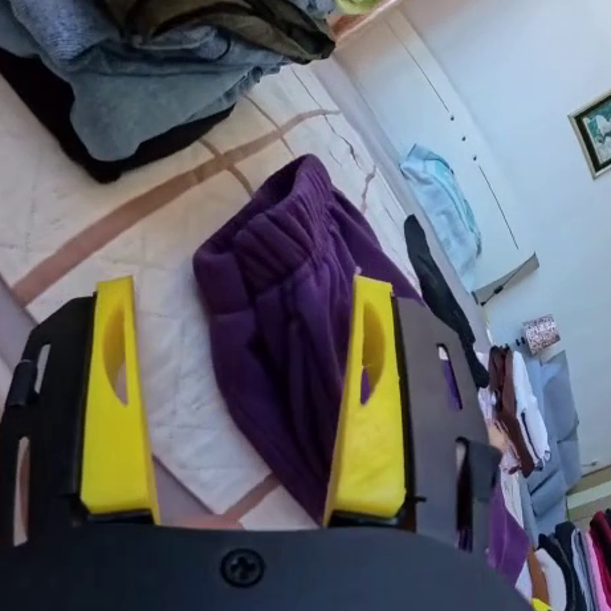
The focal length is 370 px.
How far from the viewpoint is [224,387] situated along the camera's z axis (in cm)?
25.5

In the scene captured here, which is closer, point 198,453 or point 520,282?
point 198,453

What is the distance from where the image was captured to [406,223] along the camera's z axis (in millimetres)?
1149

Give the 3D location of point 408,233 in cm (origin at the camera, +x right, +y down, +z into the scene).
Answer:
(31.4, -20.8, 109.6)

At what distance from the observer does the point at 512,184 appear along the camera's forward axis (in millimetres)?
2617

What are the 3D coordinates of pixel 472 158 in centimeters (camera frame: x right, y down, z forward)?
(129.6, -106.2, 257.3)

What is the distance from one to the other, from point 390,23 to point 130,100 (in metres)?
2.797

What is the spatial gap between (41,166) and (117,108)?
6.4 cm

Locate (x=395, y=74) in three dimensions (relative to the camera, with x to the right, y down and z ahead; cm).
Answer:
(71.4, -161.1, 235.4)

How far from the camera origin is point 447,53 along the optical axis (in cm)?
222.1

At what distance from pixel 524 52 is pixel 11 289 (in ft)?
10.429

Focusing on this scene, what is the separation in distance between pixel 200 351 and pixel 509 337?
11.850ft

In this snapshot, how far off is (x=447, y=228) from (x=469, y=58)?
49.74 inches

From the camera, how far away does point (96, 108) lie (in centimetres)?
17.2

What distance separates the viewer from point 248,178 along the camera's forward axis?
38.6cm

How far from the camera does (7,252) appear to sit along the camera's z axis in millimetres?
159

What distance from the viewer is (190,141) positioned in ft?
1.036

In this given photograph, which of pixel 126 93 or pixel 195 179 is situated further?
pixel 195 179

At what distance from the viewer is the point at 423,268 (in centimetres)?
96.8

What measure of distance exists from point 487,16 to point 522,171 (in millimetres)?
1160

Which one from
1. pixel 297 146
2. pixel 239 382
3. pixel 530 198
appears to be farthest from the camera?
pixel 530 198

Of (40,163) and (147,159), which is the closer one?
(40,163)

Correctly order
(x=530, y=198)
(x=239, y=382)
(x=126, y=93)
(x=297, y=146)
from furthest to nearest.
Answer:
(x=530, y=198) → (x=297, y=146) → (x=239, y=382) → (x=126, y=93)
